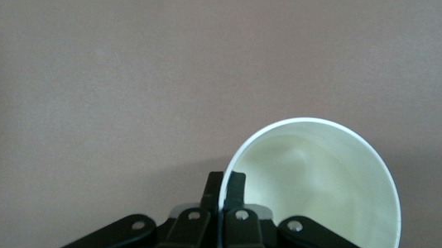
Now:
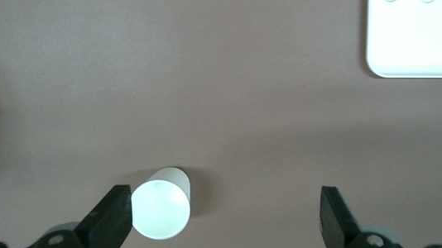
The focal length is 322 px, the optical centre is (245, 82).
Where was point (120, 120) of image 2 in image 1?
[181, 103]
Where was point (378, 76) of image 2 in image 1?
out of view
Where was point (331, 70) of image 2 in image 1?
out of view
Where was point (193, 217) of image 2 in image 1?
out of view
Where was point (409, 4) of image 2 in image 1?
out of view
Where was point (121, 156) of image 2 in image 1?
[184, 171]
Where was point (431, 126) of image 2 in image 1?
out of view
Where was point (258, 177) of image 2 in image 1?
out of view
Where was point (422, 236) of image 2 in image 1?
out of view
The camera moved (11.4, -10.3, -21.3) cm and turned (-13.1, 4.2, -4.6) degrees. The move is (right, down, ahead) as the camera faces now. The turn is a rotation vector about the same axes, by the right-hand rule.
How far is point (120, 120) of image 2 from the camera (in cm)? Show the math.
Same point in image 1: (181, 103)
Lens distortion: small
Without the rotation = (181, 103) rotated by (13.1, -4.2, 4.6) degrees = (156, 22)
Parallax in y = 22 - 120 = -98 px
Pixels from centre = 22 - 82 = -60 px
Depth = (focal length × move down - pixels from centre × move ahead) / parallax = (322 × (-10.3) - (-60) × (-21.3)) / (-98) = (-3316.6 - 1278) / (-98) = -4594.6 / (-98) = 46.9 cm
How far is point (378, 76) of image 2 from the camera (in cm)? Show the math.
Same point in image 1: out of view, so can't triangulate
Estimated depth ≈ 49.9 cm
